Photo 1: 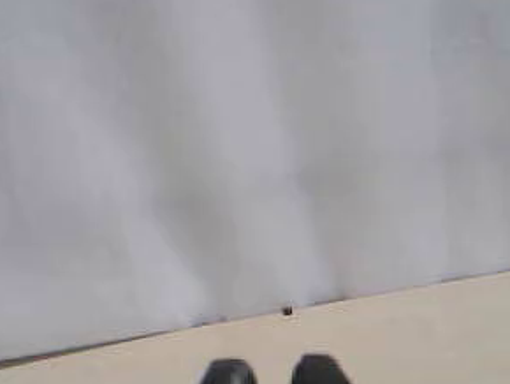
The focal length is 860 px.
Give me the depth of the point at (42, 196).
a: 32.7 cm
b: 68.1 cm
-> b
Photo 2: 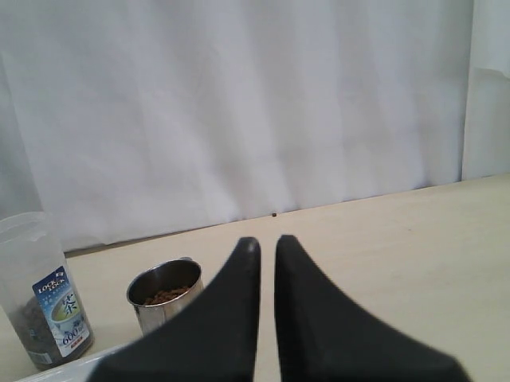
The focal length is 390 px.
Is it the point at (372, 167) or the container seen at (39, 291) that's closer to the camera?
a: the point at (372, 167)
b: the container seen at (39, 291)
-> b
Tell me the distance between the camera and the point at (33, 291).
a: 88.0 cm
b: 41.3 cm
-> b
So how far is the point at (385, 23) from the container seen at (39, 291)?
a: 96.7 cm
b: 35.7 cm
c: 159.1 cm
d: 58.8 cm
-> d
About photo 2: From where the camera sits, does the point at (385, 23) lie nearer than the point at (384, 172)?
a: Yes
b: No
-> a
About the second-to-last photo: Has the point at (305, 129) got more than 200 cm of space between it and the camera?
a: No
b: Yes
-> a
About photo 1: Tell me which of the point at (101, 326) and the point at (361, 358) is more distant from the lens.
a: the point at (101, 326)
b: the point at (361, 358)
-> a
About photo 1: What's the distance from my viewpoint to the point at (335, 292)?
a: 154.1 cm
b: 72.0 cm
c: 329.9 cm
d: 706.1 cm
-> b
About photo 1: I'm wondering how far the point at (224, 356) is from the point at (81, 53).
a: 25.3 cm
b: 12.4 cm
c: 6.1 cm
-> a
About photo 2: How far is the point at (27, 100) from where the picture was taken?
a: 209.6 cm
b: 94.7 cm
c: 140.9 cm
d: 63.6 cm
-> d
